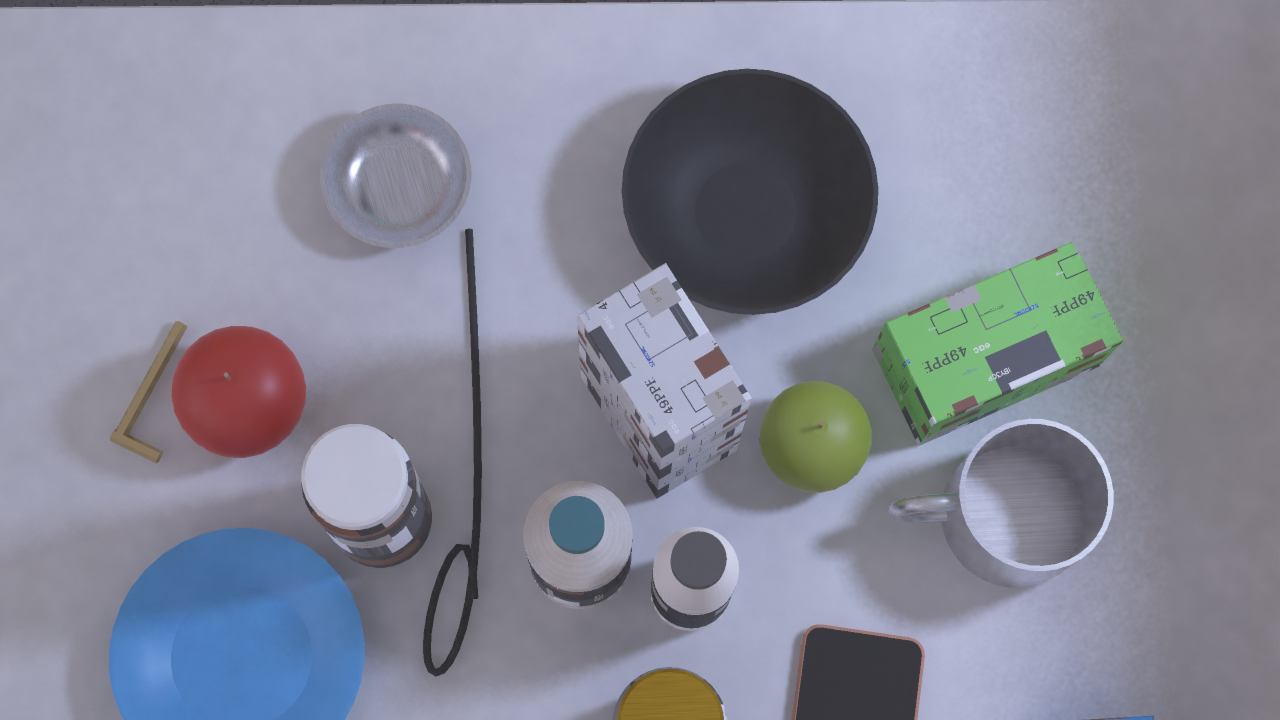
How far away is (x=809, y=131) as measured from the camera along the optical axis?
1.384m

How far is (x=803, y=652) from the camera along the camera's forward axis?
1.326 meters

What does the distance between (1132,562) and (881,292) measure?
0.222 meters

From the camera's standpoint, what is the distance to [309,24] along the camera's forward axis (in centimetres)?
142.0

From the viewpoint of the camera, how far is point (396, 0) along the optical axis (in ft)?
7.388

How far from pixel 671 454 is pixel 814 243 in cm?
21.5

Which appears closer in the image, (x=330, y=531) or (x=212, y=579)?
(x=330, y=531)

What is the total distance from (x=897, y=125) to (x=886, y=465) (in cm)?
21.7

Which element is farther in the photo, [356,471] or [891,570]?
[891,570]

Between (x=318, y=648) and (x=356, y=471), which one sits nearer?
(x=356, y=471)

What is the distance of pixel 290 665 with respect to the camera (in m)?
1.325

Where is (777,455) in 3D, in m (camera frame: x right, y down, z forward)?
(0.080, 0.056, 1.312)

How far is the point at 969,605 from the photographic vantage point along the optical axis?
4.402 ft

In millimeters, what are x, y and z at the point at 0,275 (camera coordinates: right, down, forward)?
(-393, -52, 1381)

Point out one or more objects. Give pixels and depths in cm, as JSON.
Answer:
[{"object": "plate", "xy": [237, 634], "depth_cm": 132.9}, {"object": "bottle", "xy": [693, 578], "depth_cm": 120.4}]

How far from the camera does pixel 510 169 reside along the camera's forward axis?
4.592 feet

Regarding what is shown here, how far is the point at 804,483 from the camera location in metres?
1.315

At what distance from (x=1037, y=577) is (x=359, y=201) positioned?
469mm
